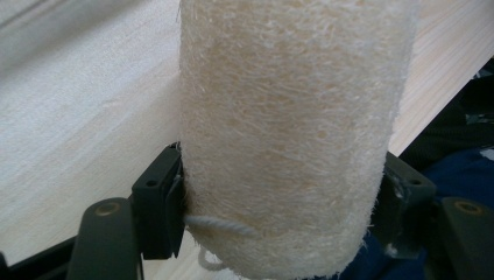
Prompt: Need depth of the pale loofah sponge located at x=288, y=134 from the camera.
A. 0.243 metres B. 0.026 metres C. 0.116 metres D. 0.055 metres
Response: D.

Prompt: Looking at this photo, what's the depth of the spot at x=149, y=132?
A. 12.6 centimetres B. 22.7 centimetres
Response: A.

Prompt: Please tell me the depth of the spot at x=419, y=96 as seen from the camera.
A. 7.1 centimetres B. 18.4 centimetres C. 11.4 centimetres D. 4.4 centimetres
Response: B.

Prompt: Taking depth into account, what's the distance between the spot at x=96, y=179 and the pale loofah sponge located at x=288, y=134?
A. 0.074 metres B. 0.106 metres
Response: B.

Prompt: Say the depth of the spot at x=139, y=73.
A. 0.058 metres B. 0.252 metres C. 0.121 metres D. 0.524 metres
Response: C.

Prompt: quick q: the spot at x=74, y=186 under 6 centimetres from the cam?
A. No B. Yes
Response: A.

